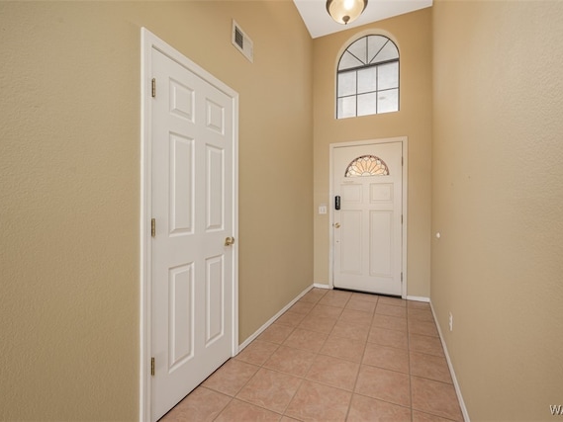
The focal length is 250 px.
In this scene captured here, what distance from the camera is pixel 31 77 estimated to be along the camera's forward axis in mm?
930

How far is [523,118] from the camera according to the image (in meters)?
0.78

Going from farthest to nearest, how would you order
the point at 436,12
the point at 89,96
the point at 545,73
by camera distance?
the point at 436,12
the point at 89,96
the point at 545,73

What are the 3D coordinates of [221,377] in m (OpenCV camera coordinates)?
(-0.44, 1.21, 1.81)

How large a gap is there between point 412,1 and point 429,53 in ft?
2.19

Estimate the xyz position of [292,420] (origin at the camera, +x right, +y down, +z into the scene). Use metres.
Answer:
(0.07, 1.21, 1.42)

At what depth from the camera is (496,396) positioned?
97cm

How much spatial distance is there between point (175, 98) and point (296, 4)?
2743mm

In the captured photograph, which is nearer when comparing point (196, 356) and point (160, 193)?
point (160, 193)

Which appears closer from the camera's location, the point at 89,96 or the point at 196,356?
the point at 89,96

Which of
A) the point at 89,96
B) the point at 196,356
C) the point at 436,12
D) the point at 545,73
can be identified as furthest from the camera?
the point at 436,12

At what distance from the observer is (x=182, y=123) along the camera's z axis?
1.56 m

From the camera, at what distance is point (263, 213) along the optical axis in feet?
8.05

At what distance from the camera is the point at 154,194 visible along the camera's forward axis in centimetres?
139

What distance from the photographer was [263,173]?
2.47 metres

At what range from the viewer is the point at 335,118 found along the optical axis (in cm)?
371

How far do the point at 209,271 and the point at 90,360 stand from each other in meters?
0.80

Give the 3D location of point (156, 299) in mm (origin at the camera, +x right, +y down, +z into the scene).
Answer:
(-700, 502, 1410)

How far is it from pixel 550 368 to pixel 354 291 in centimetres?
306

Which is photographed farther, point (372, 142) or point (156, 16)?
point (372, 142)

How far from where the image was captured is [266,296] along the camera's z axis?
2518 mm

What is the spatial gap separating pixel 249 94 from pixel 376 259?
2680mm

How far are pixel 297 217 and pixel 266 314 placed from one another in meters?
1.25
